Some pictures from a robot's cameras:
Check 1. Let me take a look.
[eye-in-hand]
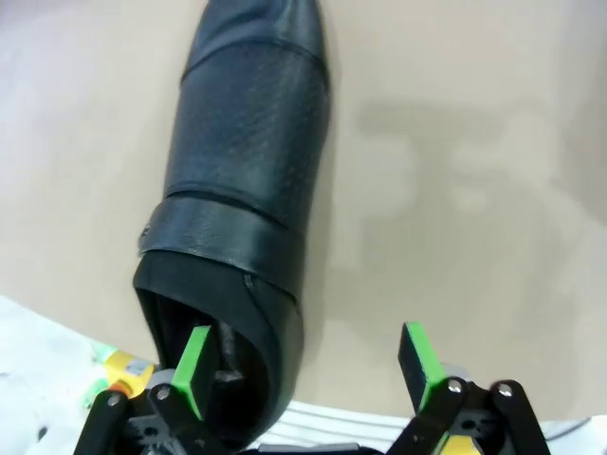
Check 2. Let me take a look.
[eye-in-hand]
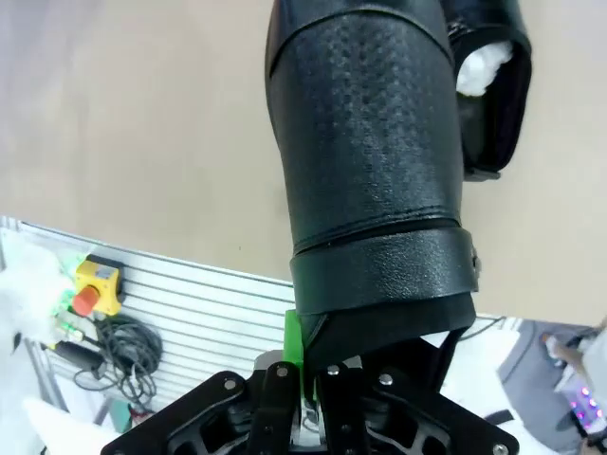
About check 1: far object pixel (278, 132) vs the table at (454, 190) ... The table at (454, 190).
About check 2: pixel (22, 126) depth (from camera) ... 304 mm.
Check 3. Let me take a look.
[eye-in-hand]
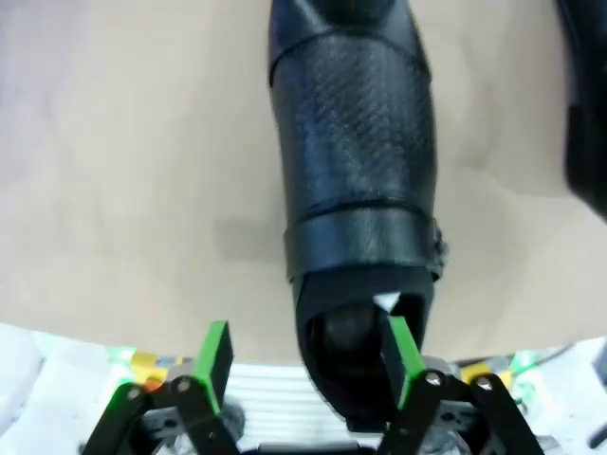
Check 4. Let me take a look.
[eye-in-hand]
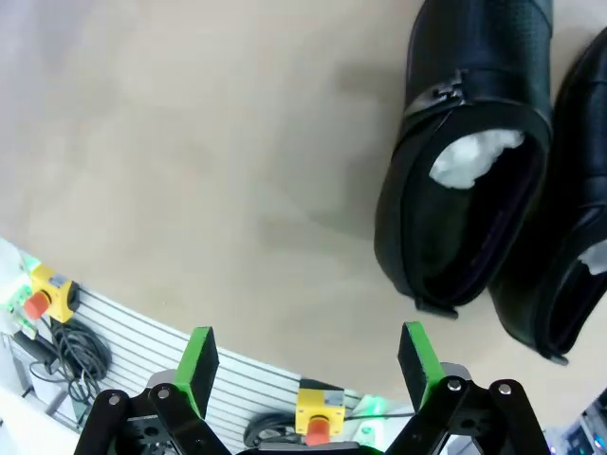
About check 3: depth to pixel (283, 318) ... 263 mm.
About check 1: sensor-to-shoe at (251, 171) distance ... 139 mm.
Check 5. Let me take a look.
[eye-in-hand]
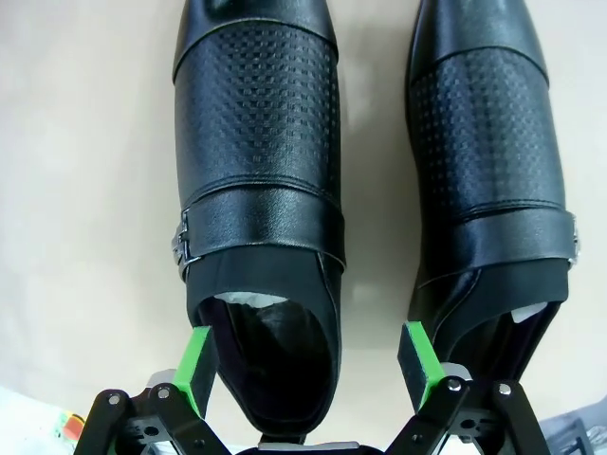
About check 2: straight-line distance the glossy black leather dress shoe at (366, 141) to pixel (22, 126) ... 429 mm.
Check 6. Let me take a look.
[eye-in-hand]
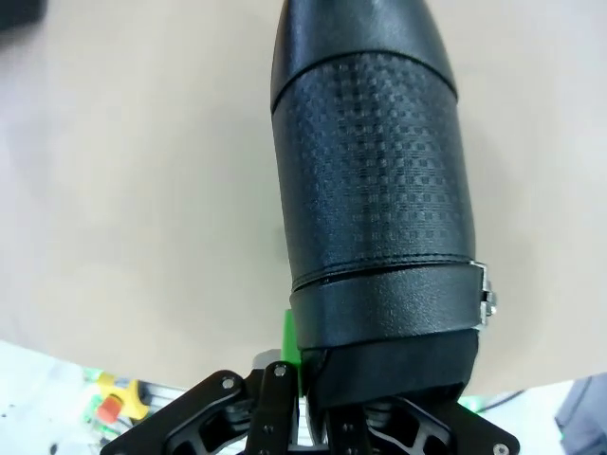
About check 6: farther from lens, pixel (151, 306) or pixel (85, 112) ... Pixel (151, 306).
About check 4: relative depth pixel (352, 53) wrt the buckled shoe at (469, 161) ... 39 mm.
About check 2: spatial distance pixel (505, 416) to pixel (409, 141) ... 505 mm.
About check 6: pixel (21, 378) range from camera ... 450 mm.
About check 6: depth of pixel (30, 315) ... 325 mm.
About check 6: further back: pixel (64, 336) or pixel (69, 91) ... Pixel (64, 336).
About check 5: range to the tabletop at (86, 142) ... 196 mm.
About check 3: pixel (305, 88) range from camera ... 148 mm.
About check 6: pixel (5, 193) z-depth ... 271 mm.
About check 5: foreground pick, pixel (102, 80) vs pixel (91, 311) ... Pixel (102, 80).
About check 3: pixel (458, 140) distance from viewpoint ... 198 mm.
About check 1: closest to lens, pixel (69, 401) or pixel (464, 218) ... Pixel (464, 218).
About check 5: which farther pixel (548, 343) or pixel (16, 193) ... Pixel (548, 343).
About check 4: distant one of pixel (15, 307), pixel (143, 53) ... Pixel (15, 307).
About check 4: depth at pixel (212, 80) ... 231 mm.
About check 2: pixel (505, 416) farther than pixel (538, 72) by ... 123 mm.
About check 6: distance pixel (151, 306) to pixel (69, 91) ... 208 mm.
